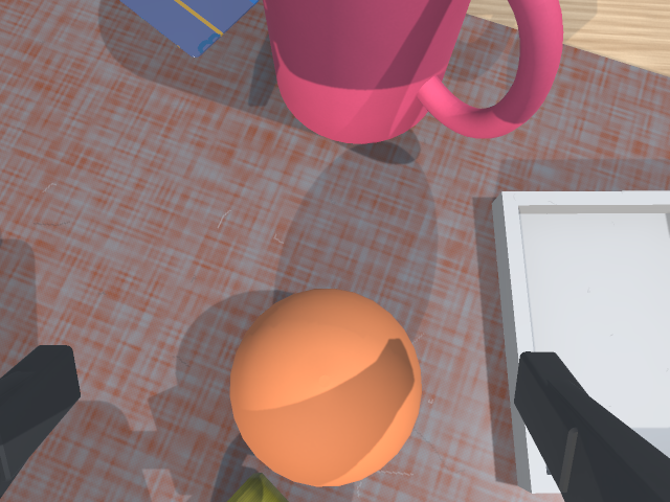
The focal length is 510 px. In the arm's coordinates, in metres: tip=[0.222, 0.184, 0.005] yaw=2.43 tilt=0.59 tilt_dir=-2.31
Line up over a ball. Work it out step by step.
Ball: at (326, 387)
Spot straight below the gripper: (301, 377)
Gap right in the image ≈ 0.006 m
Gap up in the image ≈ -0.003 m
Image right, in the arm's axes = (cos(yaw), sin(yaw)) = (cos(2.43), sin(2.43)) = (-0.757, 0.653)
Image up, in the arm's axes = (-sin(yaw), cos(yaw)) = (-0.653, -0.757)
Move = gap right · image right + gap up · image up = 0.006 · (-0.757, 0.653) + (-0.003) · (-0.653, -0.757) = (-0.003, 0.006) m
Target = tip + move = (0.222, 0.184) + (-0.003, 0.006) = (0.219, 0.190) m
Length of the move = √((-0.003)² + 0.006²) = 0.007 m
Lined up already (within 0.02 m)? 0.007 < 0.02, so yes
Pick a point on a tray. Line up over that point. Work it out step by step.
Tray: at (588, 304)
Spot straight below the gripper: (301, 377)
Gap right in the image ≈ 0.101 m
Gap up in the image ≈ 0.029 m
Image right, in the arm's axes = (cos(yaw), sin(yaw)) = (cos(2.43), sin(2.43)) = (-0.757, 0.653)
Image up, in the arm's axes = (-sin(yaw), cos(yaw)) = (-0.653, -0.757)
Move = gap right · image right + gap up · image up = 0.101 · (-0.757, 0.653) + 0.029 · (-0.653, -0.757) = (-0.095, 0.044) m
Target = tip + move = (0.222, 0.184) + (-0.095, 0.044) = (0.127, 0.228) m
Length of the move = √((-0.095)² + 0.044²) = 0.105 m
Lined up already (within 0.02 m)? 0.105 ≥ 0.02, so no
